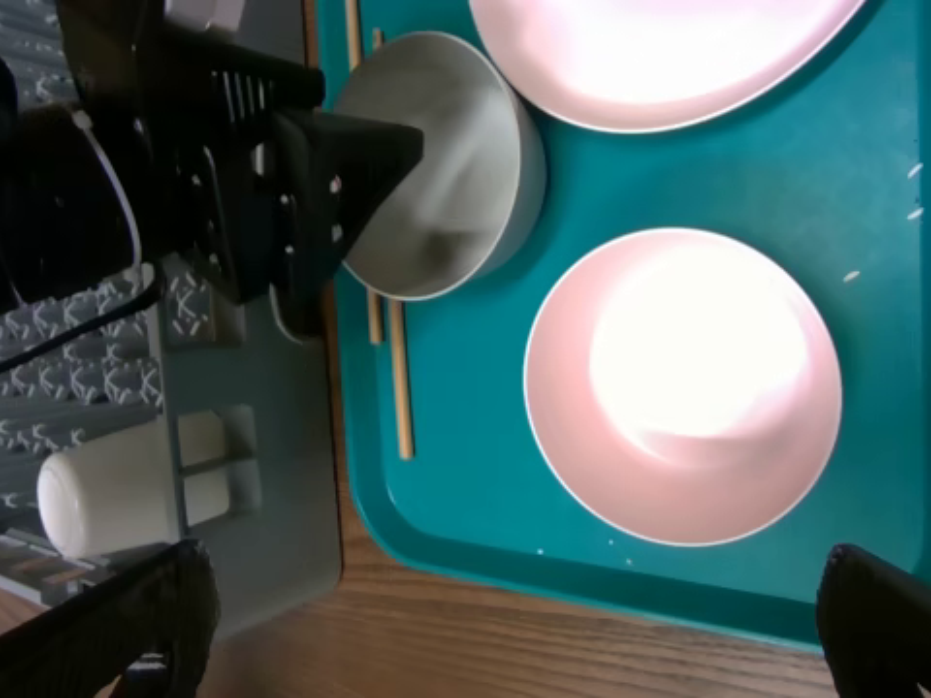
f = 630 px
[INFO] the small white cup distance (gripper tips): 31.6 centimetres
